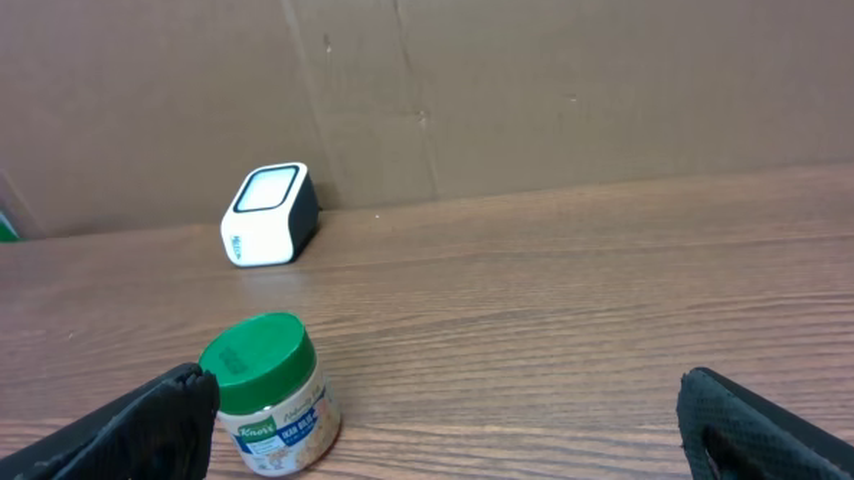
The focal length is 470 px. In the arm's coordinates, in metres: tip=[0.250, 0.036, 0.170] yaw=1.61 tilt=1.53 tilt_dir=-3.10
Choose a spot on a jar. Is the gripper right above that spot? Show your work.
Jar: pixel (280, 417)
Going straight down, the gripper lands: below the image
Error right in the image ≈ -0.129 m
Error up in the image ≈ 0.123 m
Image right, in the arm's axes = (cos(yaw), sin(yaw)) = (cos(1.61), sin(1.61)) = (-0.039, 0.999)
Image up, in the arm's axes = (-sin(yaw), cos(yaw)) = (-0.999, -0.039)
Move = error right · image right + error up · image up = -0.129 · (-0.039, 0.999) + 0.123 · (-0.999, -0.039) = (-0.118, -0.134) m
New position = tip + move = (0.250, 0.036) + (-0.118, -0.134) = (0.132, -0.098) m
Length of the move = √((-0.118)² + (-0.134)²) = 0.179 m
Lined up (within 0.02 m)? 0.179 ≥ 0.02, so no
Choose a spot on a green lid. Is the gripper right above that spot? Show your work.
Green lid: pixel (261, 356)
Going straight down, the gripper lands: below the image
Error right in the image ≈ -0.138 m
Error up in the image ≈ 0.142 m
Image right, in the arm's axes = (cos(yaw), sin(yaw)) = (cos(1.61), sin(1.61)) = (-0.039, 0.999)
Image up, in the arm's axes = (-sin(yaw), cos(yaw)) = (-0.999, -0.039)
Move = error right · image right + error up · image up = -0.138 · (-0.039, 0.999) + 0.142 · (-0.999, -0.039) = (-0.136, -0.143) m
New position = tip + move = (0.250, 0.036) + (-0.136, -0.143) = (0.114, -0.107) m
Length of the move = √((-0.136)² + (-0.143)²) = 0.197 m
Lined up (within 0.02 m)? 0.197 ≥ 0.02, so no
